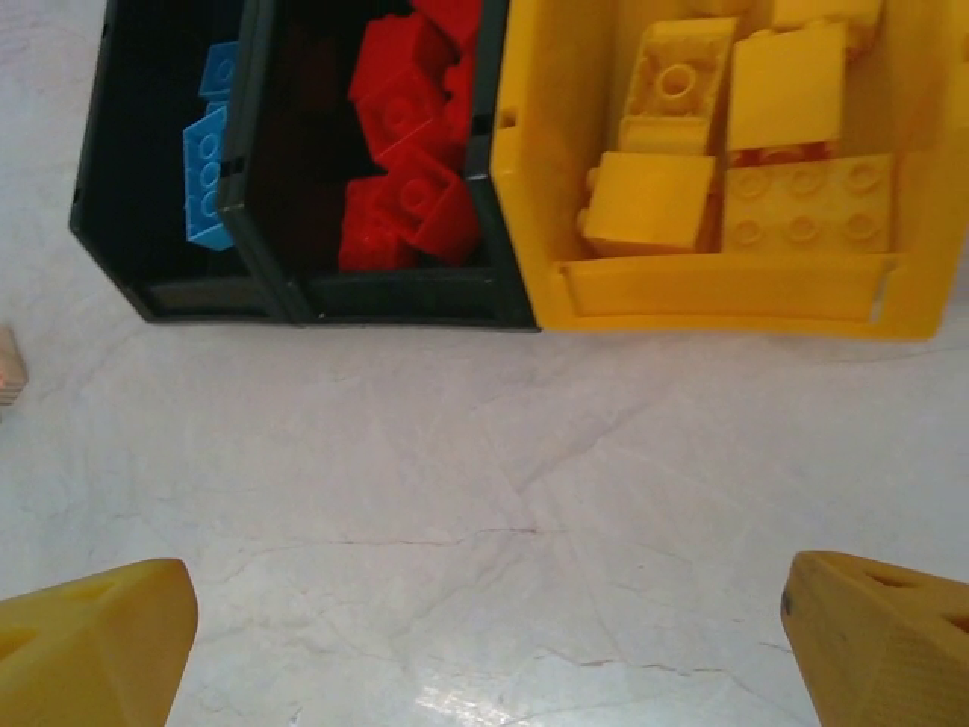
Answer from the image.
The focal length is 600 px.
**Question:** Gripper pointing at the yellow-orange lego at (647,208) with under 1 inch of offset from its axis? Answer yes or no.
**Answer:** no

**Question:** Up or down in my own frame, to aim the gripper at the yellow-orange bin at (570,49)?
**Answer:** up

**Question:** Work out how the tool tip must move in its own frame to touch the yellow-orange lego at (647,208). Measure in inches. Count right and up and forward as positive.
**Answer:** (2.2, 1.2, 5.5)

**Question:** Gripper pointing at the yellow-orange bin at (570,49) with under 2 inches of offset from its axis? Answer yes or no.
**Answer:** no

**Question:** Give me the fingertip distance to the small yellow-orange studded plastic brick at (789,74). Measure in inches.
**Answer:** 7.3

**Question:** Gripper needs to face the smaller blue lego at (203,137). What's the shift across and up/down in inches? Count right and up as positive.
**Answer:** (-5.9, 1.7)

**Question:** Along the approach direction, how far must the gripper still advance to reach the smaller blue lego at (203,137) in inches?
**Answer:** 10.7

